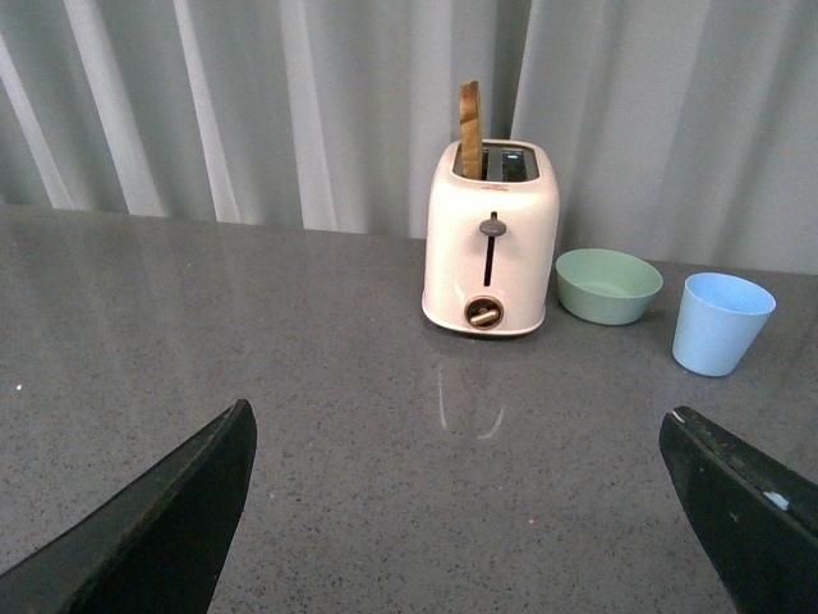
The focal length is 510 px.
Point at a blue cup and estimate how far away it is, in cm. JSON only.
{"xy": [720, 321], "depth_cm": 46.5}
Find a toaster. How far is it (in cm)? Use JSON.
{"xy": [491, 238], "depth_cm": 47.0}
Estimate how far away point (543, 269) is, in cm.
50.6
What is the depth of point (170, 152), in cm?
79.3
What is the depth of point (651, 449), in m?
0.420
